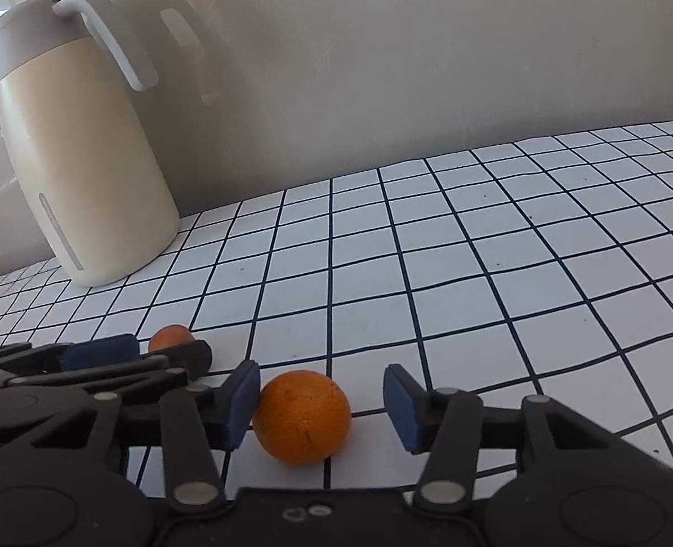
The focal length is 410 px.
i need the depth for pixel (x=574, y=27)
335 mm.

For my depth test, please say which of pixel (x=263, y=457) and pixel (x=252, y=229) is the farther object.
Pixel (x=252, y=229).

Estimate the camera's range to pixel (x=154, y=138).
412 mm.

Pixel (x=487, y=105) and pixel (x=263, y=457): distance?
385 mm.

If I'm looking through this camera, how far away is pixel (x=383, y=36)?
358 mm.

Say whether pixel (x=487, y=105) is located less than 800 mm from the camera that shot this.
Yep.

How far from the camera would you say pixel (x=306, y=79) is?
382 mm.

